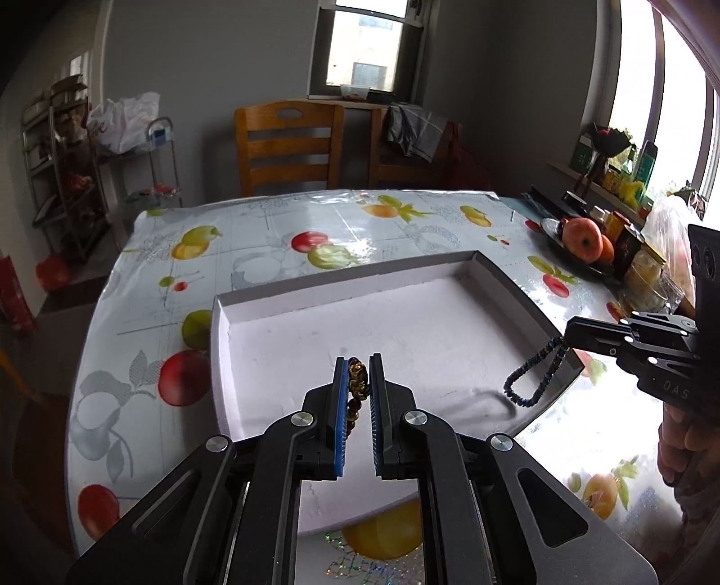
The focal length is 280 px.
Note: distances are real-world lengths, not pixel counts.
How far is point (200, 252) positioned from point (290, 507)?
1.122 feet

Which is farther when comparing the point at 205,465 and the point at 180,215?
the point at 180,215

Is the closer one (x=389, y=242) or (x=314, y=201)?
(x=389, y=242)

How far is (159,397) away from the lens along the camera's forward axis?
16.9cm

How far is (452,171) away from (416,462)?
50.08 inches

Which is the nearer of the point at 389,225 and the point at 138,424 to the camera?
the point at 138,424

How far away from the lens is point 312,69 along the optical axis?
0.886m

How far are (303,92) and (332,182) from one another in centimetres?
42.8

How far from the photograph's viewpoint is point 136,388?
168mm

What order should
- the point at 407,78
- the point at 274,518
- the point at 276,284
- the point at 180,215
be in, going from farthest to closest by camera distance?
the point at 407,78
the point at 180,215
the point at 276,284
the point at 274,518

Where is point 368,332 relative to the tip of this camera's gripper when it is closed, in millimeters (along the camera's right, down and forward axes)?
(8, -4, 118)

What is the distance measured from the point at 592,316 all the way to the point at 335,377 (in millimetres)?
425

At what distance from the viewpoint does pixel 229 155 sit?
954 mm

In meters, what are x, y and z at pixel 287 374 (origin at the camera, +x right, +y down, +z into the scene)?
(-0.057, 0.060, 0.206)

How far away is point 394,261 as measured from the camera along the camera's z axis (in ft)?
0.900

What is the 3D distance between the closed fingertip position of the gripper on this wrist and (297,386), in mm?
90

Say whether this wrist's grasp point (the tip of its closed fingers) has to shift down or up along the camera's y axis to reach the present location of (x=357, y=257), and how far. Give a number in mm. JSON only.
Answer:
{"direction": "up", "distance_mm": 85}

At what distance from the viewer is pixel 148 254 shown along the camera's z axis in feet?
0.966

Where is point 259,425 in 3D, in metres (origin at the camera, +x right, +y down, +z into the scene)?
(-0.070, 0.090, 0.170)

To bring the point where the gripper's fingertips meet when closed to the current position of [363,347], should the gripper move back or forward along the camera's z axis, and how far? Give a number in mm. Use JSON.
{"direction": "forward", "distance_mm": 105}

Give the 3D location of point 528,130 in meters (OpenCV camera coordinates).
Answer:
(0.747, -0.739, 0.895)

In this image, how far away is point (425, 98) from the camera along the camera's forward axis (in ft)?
3.408

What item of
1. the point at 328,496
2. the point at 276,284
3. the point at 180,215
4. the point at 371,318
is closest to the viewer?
the point at 328,496

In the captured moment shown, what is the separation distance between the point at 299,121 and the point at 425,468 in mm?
1107

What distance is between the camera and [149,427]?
0.148m

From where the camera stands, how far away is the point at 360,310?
0.879 feet

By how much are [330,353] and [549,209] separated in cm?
68.4
